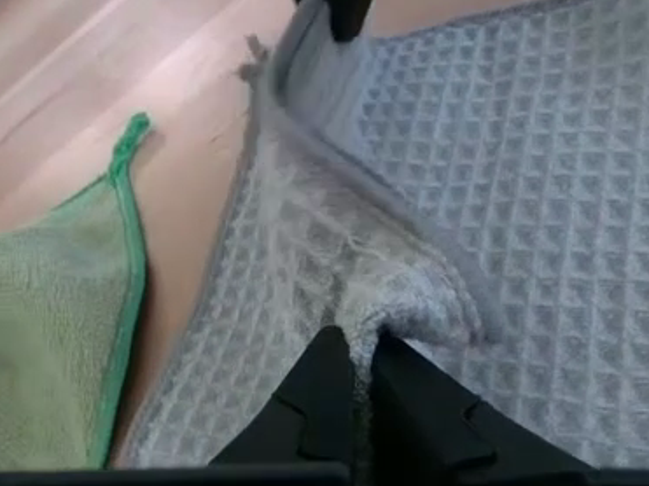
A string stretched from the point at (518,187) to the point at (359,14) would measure 6 cm.
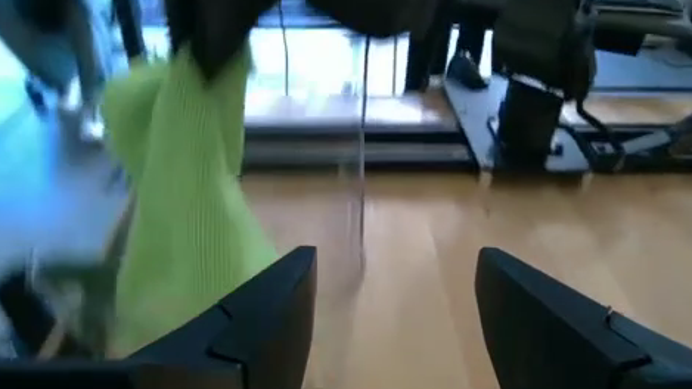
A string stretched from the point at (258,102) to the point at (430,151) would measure 20 cm.
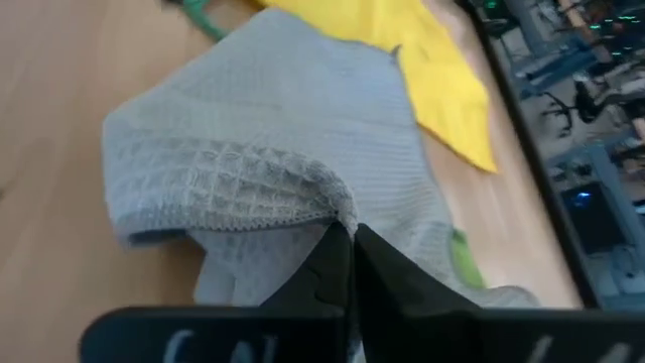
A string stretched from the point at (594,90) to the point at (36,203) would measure 431 cm.
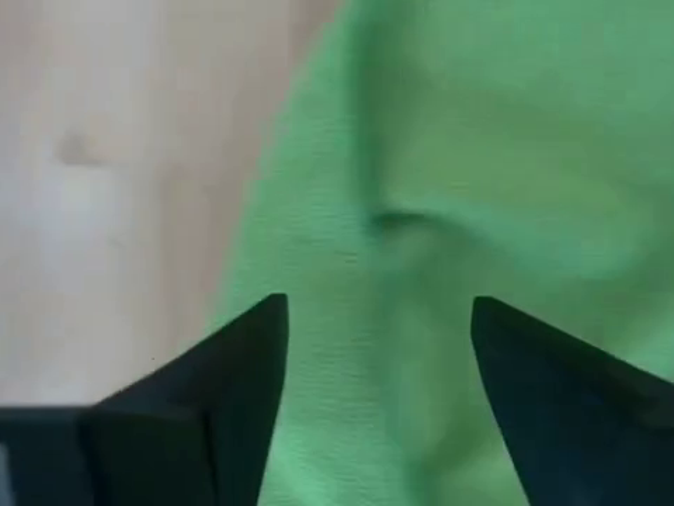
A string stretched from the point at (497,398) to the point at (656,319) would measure 7 cm.
